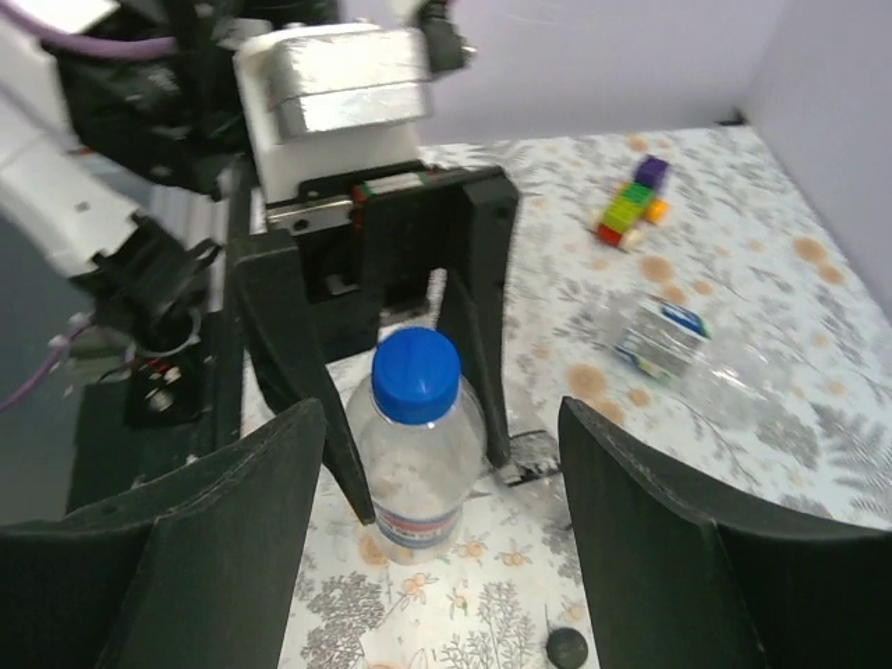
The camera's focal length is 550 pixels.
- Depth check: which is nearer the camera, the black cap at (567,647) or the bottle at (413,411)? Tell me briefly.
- Going with the bottle.
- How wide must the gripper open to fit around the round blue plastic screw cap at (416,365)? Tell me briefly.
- That'd be about 0.028 metres.
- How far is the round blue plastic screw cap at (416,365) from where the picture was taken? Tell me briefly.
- That's 0.180 metres.
